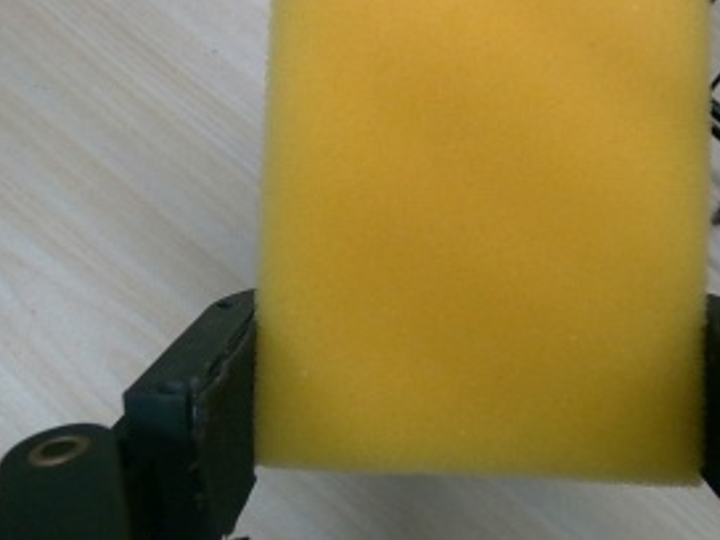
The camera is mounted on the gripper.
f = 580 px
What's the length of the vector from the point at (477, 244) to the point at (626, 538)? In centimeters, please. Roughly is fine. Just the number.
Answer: 14
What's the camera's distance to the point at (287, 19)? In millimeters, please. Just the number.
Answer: 86
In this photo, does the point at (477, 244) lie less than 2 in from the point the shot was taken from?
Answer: No.
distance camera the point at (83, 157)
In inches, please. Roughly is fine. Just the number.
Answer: 8
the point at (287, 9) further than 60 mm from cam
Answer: Yes.
